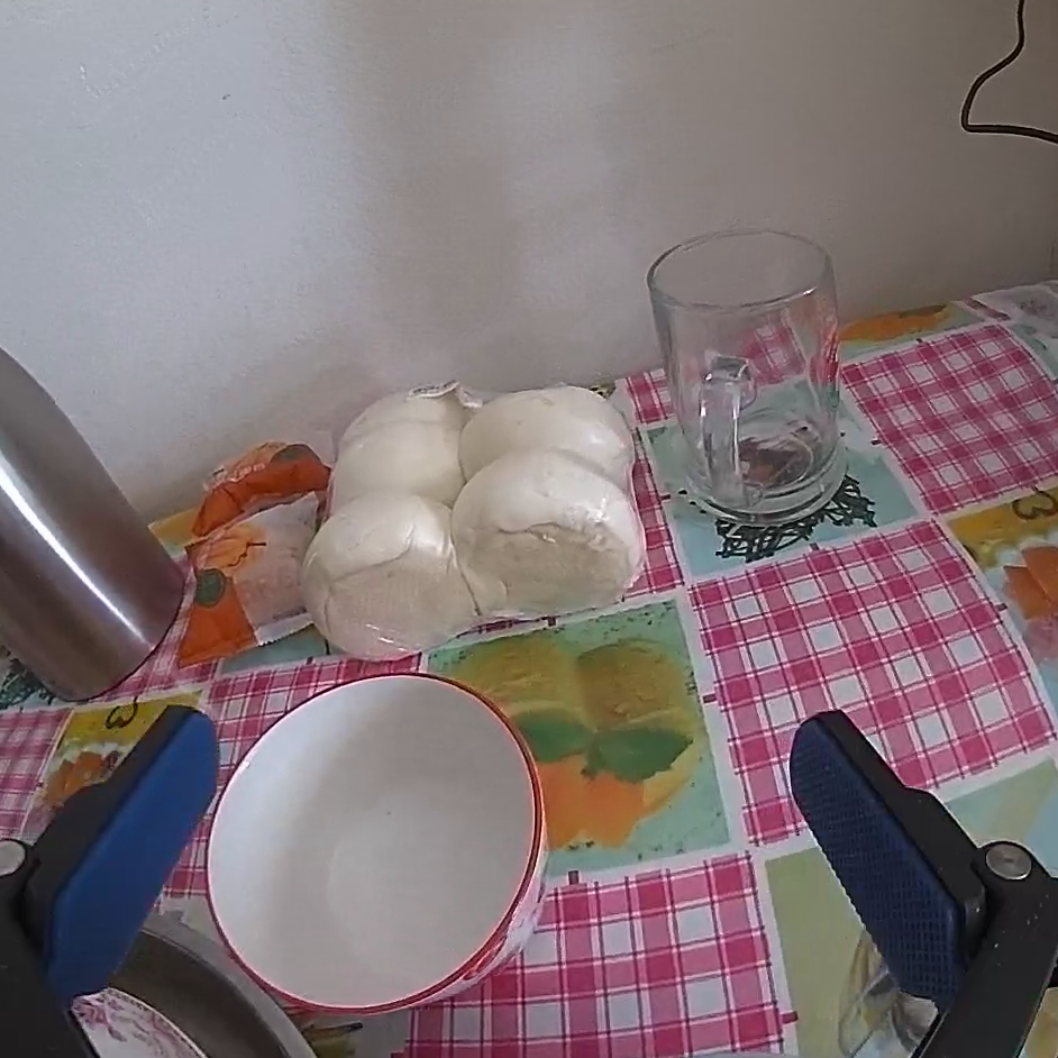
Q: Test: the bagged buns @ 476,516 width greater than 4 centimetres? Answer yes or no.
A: yes
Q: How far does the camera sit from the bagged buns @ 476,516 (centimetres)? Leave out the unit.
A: 26.9
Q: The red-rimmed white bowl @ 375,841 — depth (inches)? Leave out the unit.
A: 9.4
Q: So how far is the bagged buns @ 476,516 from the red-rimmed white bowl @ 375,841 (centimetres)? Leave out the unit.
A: 13.3
